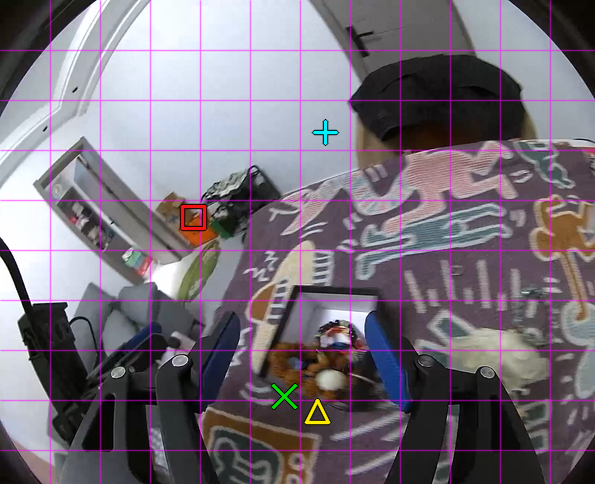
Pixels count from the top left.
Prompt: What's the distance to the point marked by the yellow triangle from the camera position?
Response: The camera is 0.7 feet from the point marked by the yellow triangle.

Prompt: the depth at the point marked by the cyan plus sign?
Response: I'd say 4.8 feet.

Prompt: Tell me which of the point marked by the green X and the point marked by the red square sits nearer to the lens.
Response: It looks like the point marked by the green X is nearer.

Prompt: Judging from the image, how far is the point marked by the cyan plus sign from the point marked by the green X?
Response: The distance is about 5.4 feet.

